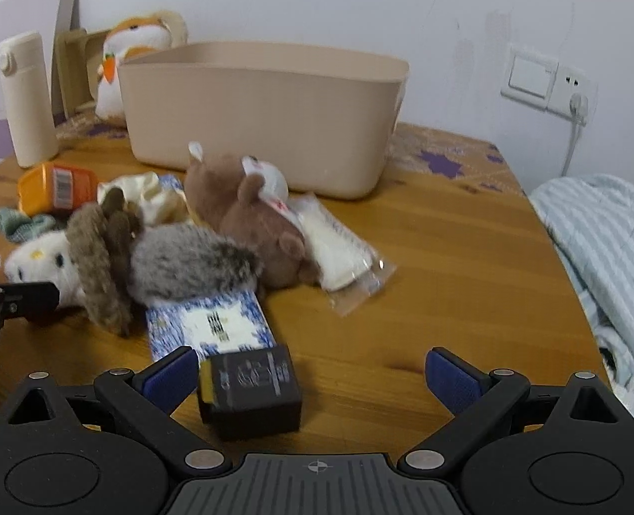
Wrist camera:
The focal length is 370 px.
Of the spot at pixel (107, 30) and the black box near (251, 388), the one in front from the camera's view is the black box near (251, 388).
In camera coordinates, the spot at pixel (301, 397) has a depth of 15 cm.
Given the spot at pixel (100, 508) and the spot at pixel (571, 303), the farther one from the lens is the spot at pixel (571, 303).
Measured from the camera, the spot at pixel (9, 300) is 14 cm away.
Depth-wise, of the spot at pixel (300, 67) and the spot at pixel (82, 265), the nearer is the spot at pixel (82, 265).
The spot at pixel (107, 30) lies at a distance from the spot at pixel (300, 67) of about 37 cm.
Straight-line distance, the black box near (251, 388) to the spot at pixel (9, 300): 14 cm.
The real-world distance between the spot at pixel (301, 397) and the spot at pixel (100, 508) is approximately 12 cm.
